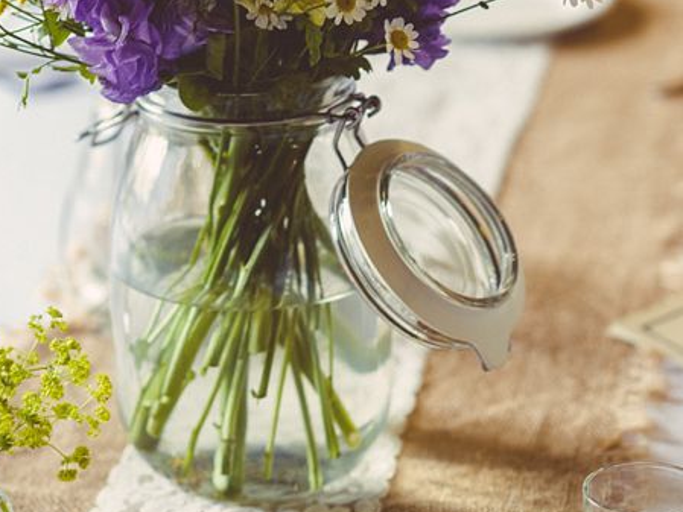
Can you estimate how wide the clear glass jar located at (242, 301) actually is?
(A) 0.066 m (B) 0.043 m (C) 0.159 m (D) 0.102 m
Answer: (D) 0.102 m
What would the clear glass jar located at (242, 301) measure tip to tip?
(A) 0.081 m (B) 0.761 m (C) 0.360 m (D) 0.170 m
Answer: (D) 0.170 m
